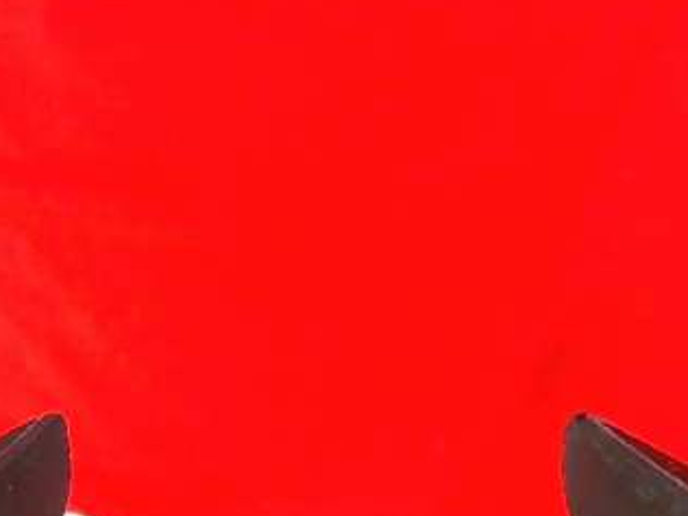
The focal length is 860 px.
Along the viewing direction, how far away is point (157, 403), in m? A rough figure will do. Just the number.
0.30

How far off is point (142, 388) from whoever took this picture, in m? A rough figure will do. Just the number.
0.30

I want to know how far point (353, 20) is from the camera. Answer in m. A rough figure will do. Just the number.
0.27

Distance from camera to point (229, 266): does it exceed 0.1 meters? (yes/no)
Yes

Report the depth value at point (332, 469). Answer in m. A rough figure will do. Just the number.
0.29

